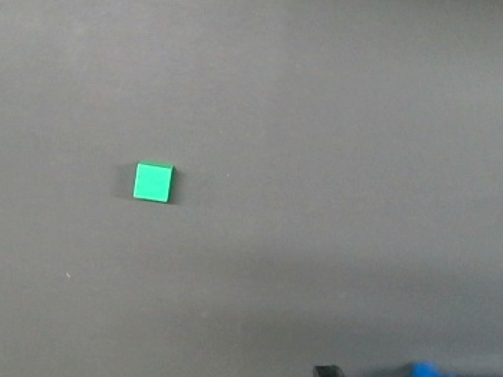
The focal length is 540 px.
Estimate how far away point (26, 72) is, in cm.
56.4
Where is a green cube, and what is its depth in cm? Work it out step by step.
Position in the image: (152, 175)
Endpoints: (151, 200), (156, 164)
Size in the image = √((156 - 151)² + (200 - 164)²) = 36 px
Actual size ≈ 3.9 cm
Distance = focal length · actual size / size in the image = 540 · 3.9 / 36 = 58.5 cm
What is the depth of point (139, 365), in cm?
61.9
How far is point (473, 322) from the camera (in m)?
0.599
